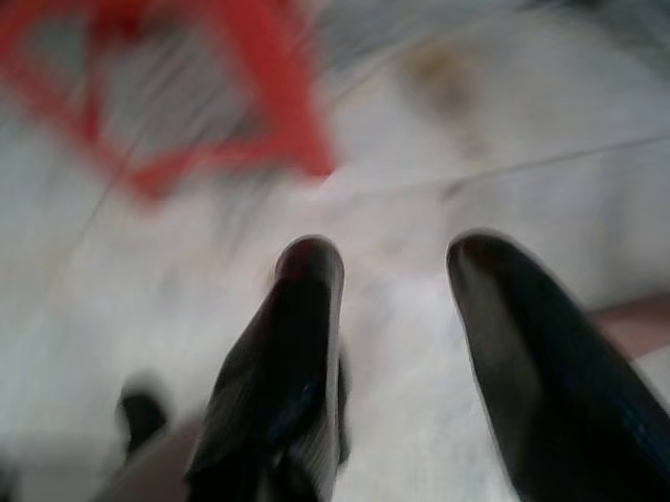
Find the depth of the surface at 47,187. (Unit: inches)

The surface at 47,187 sits about 30.1 in away.

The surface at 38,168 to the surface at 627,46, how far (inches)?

About 46.6 in, straight-line.

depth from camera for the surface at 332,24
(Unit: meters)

0.825 m from the camera.

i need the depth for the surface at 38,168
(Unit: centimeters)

That's 78.1 cm.

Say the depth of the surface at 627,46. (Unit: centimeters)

86.0 cm or so.

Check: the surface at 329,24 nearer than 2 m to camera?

Yep.

